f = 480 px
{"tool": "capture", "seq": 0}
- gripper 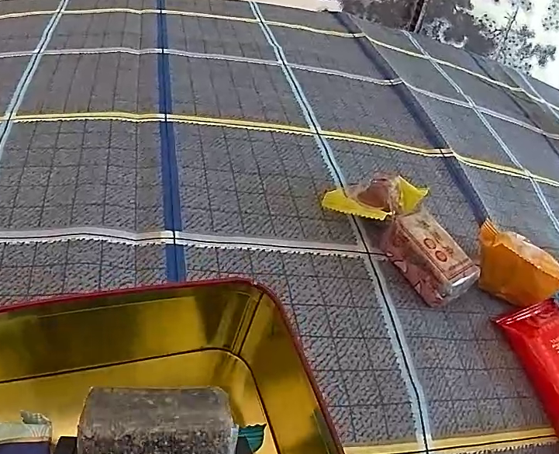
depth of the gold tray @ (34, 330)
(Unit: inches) 5.4
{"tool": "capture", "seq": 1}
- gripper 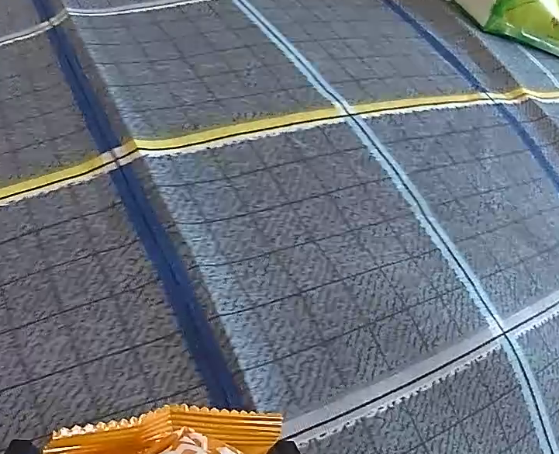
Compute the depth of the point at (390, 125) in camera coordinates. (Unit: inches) 8.2
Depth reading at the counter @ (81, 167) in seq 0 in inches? 9.8
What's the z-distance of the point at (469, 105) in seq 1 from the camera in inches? 9.3
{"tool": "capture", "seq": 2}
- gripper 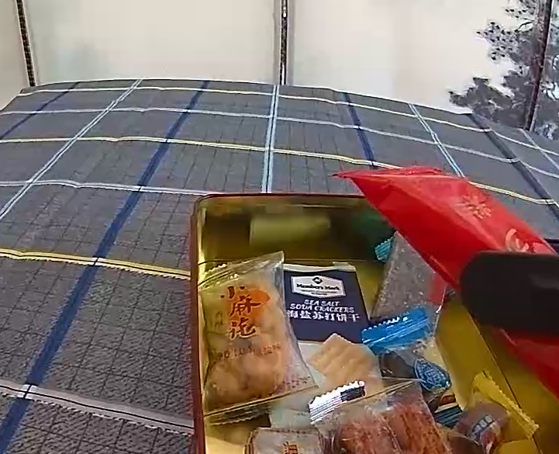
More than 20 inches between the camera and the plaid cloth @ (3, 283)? No
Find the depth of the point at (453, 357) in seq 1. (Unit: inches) 5.9
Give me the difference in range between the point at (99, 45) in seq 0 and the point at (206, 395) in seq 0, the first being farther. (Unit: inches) 10.3
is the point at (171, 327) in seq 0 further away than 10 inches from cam No
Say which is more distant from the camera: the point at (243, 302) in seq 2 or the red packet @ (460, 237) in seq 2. point at (243, 302) in seq 2
